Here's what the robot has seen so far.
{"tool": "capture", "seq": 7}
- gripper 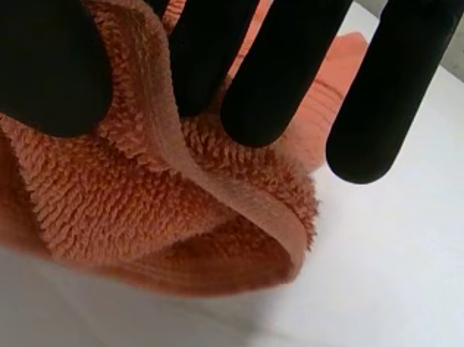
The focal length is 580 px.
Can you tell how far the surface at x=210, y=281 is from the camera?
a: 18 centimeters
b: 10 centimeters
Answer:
a
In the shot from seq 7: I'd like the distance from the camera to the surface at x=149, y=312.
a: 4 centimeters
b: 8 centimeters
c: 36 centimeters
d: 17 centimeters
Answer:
d
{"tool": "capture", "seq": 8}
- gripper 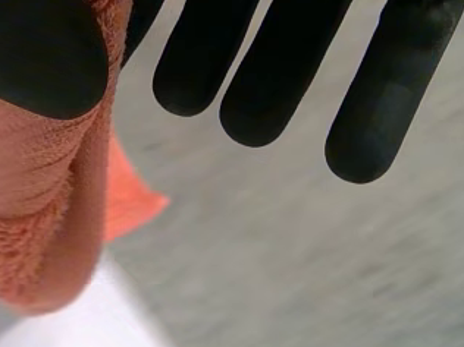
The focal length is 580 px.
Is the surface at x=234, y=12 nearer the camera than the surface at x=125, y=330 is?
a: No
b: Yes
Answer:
b
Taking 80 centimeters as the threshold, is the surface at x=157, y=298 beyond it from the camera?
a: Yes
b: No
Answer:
b
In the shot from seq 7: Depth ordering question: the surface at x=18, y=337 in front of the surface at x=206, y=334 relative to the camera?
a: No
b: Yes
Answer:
b
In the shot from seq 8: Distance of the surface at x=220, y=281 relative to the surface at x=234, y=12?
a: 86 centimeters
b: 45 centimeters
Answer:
b
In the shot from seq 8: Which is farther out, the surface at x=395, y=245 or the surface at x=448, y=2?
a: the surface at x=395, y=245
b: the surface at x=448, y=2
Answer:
a
